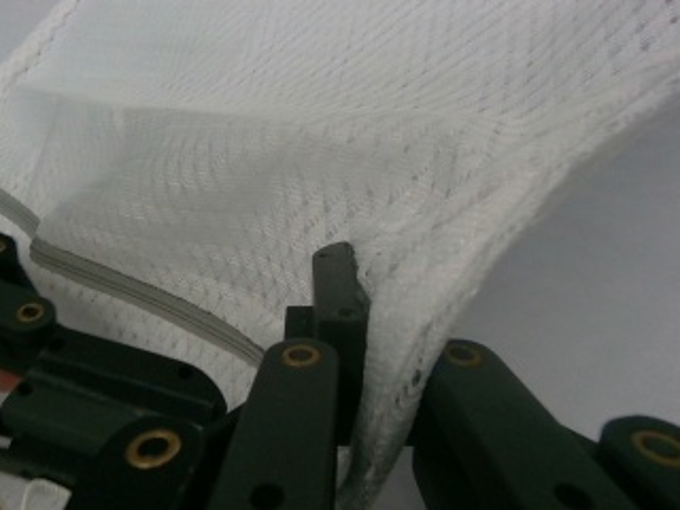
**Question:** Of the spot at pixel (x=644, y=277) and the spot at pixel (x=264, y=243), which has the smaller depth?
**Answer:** the spot at pixel (x=644, y=277)

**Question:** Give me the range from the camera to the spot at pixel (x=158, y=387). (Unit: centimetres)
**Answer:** 7.8 cm

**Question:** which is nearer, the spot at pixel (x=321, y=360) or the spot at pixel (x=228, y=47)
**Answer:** the spot at pixel (x=321, y=360)

